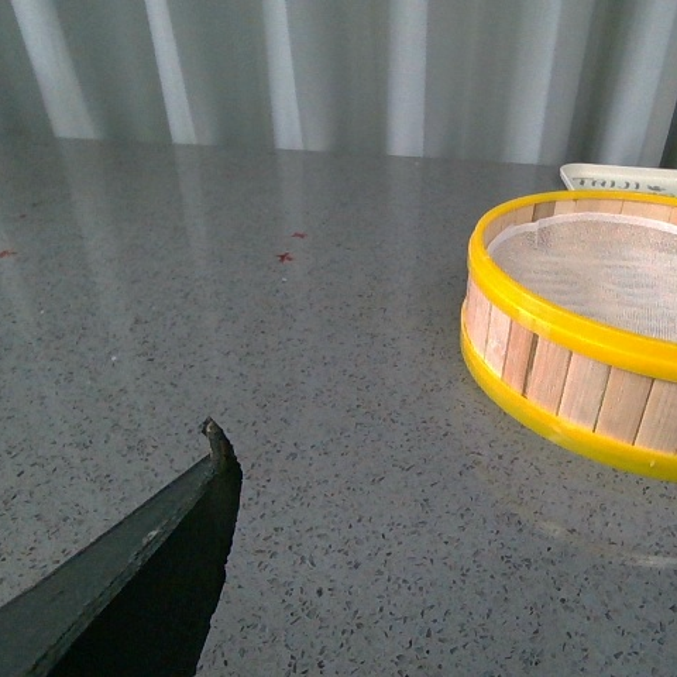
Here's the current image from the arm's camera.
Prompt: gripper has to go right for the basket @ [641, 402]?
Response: yes

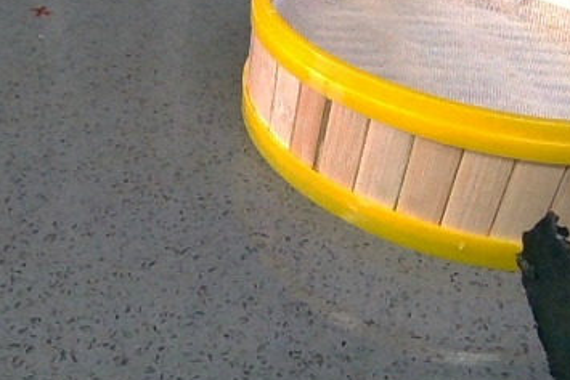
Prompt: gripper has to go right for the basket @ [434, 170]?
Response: yes

